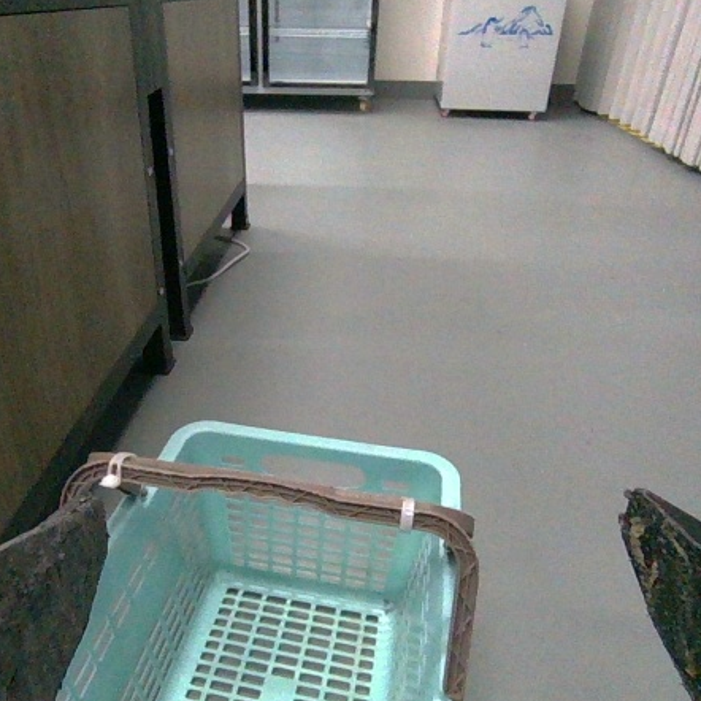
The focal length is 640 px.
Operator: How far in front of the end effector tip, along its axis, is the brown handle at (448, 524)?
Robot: roughly 21.1 cm
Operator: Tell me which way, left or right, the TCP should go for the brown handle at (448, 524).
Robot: right
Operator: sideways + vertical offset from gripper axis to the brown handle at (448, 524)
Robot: right by 8.4 cm / down by 20.4 cm
